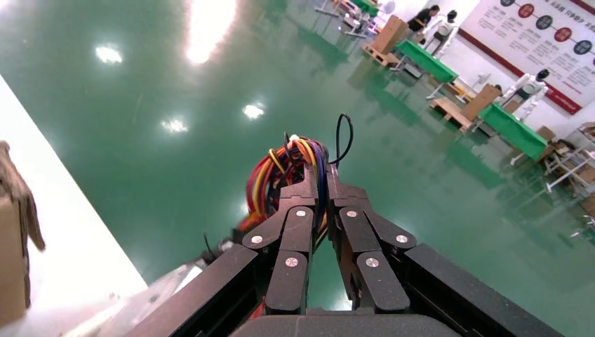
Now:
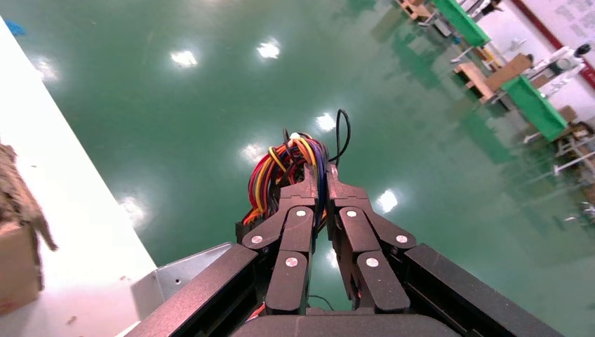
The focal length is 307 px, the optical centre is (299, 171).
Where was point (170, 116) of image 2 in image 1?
[161, 169]
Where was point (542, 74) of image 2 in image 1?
[512, 100]
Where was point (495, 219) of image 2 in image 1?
[499, 241]
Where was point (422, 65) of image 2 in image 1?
[400, 105]
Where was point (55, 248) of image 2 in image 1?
[42, 245]
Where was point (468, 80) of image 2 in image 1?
[445, 113]
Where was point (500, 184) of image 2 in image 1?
[497, 206]
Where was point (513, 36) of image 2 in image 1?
[478, 71]
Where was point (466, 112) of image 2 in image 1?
[450, 143]
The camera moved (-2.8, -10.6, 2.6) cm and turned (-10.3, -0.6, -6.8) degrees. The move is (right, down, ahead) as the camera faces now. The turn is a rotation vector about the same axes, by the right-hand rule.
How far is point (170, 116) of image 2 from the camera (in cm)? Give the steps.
Match in image 1: (161, 169)
Lens distortion: small
Corrected for the turn = (161, 169) rotated by (10.3, 0.6, 6.8) degrees = (166, 97)
Shift in y = 97 − 116 = -19 px
Pixels from centre = 97 − 171 = -74 px
Depth = (focal length × move down − pixels from centre × move ahead) / shift = (307 × (-10.6) − (-74) × 2.6) / (-19) = (-3254.2 − (-192.4)) / (-19) = -3061.8 / (-19) = 161.1 cm
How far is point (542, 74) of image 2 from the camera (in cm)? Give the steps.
Match in image 1: (512, 100)
Lens distortion: small
Corrected for the turn = (512, 100) rotated by (10.3, 0.6, 6.8) degrees = (539, 66)
Shift in y = 66 − 74 = -8 px, too small to triangulate
Depth ≈ 484.9 cm
